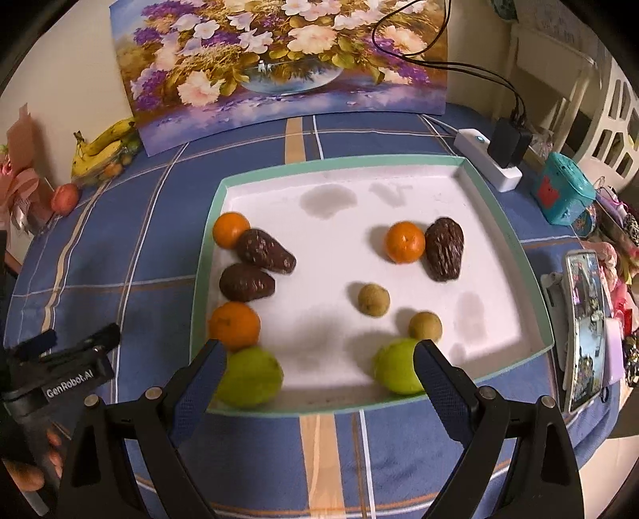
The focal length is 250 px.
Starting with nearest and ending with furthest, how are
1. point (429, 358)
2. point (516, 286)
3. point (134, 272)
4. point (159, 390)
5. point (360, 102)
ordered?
point (159, 390), point (429, 358), point (516, 286), point (134, 272), point (360, 102)

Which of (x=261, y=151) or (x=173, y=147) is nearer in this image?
(x=261, y=151)

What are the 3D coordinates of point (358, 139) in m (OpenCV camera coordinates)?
(0.056, -0.189, 0.305)

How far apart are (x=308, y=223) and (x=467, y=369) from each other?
0.196 m

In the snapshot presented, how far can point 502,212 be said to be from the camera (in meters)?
0.194

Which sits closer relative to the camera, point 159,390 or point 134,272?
point 159,390

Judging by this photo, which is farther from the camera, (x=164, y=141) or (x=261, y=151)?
(x=164, y=141)

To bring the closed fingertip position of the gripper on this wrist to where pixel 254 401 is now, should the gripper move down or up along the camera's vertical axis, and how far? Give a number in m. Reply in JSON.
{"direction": "down", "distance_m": 0.047}

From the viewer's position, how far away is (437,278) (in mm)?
192

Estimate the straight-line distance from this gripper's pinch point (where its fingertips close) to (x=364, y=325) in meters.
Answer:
0.066

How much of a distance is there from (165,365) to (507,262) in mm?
342

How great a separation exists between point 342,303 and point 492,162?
0.285m

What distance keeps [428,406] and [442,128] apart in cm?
41.7

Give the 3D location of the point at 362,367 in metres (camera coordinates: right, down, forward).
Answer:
(0.033, 0.070, 0.171)

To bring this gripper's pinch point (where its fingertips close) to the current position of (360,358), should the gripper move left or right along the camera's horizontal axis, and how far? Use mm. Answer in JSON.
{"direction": "right", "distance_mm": 30}

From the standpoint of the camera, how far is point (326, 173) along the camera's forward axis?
9.93 inches

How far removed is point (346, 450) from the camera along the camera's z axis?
142 millimetres

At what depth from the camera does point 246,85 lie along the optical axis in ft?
0.996

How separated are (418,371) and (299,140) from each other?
0.322m

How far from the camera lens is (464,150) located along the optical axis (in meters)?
0.289

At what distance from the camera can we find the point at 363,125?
33.0cm

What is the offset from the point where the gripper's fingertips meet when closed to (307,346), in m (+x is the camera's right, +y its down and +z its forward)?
(-0.009, 0.019, 0.052)

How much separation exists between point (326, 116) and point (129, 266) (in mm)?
374

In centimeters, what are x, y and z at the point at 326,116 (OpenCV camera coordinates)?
(1.3, -26.8, 35.4)

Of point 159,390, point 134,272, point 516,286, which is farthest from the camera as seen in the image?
point 134,272

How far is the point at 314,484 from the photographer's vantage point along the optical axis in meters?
0.129

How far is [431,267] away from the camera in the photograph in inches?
7.94
